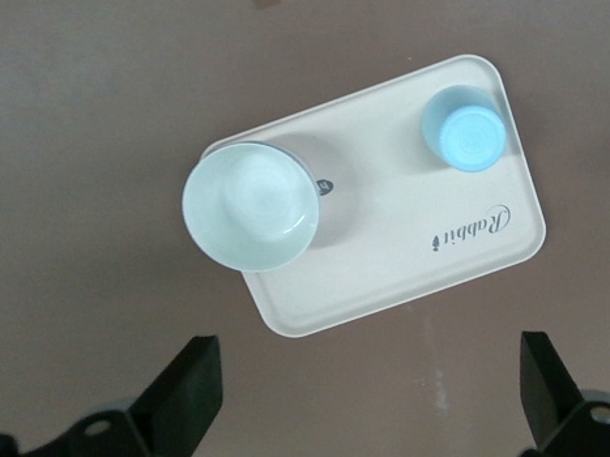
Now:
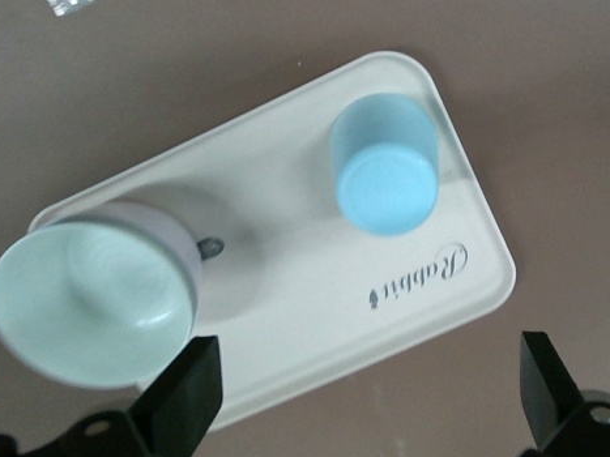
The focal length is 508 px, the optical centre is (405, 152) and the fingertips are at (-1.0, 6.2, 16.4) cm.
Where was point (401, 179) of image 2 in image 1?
[484, 130]
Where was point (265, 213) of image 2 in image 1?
[367, 166]
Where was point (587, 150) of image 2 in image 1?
[604, 145]
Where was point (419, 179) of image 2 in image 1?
[496, 132]
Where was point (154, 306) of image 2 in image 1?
[279, 223]
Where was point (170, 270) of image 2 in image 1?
[298, 196]
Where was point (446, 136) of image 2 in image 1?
[505, 122]
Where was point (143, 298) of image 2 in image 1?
[271, 215]
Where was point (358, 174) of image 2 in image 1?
[456, 124]
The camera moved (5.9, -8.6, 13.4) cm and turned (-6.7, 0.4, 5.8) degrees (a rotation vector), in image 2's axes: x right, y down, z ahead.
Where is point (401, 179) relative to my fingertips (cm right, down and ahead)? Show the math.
In image 1: (484, 130)
Lens distortion: small
Corrected for the turn = (484, 130) rotated by (6.7, -0.4, -5.8) degrees = (476, 62)
Shift in y = 62 - 179 = -117 px
Pixels from centre = 62 - 152 = -90 px
Depth = (focal length × move down - pixels from centre × move ahead) / shift = (508 × (-8.6) - (-90) × 13.4) / (-117) = (-4368.8 - (-1206)) / (-117) = -3162.8 / (-117) = 27.0 cm
Right of the camera = (x - centre x) × depth / focal length = (401 - 405) × 27.0 / 508 = -0.2 cm
Down from the camera = (y - centre y) × depth / focal length = (179 - 152) × 27.0 / 508 = 1.4 cm
Offset = (right, down, depth) - fingertips = (-0.2, 1.4, 27.0) - (-1.0, 6.2, 16.4) = (0.8, -4.8, 10.6) cm
Between the fingers? no
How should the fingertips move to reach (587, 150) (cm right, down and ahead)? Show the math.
In image 1: (604, 145)
Lens distortion: small
Corrected for the turn = (604, 145) rotated by (6.7, -0.4, -5.8) degrees = (597, 65)
Shift in y = 65 - 150 = -85 px
Pixels from centre = 65 - 152 = -87 px
Depth = (focal length × move down - pixels from centre × move ahead) / shift = (508 × (-8.6) - (-87) × 13.4) / (-85) = (-4368.8 - (-1165.8)) / (-85) = -3203 / (-85) = 37.7 cm
Right of the camera = (x - centre x) × depth / focal length = (587 - 405) × 37.7 / 508 = 13.5 cm
Down from the camera = (y - centre y) × depth / focal length = (150 - 152) × 37.7 / 508 = -0.1 cm
Offset = (right, down, depth) - fingertips = (13.5, -0.1, 37.7) - (-1.0, 6.2, 16.4) = (14.5, -6.3, 21.3) cm
Between the fingers? no
